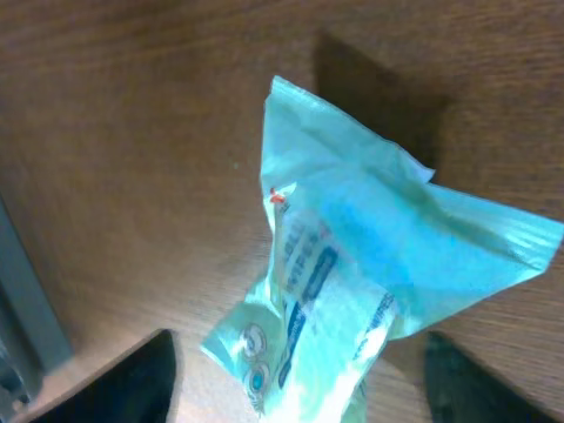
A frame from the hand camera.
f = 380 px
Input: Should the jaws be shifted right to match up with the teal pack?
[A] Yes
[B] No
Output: A
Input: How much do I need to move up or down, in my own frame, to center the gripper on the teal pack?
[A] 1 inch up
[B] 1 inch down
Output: A
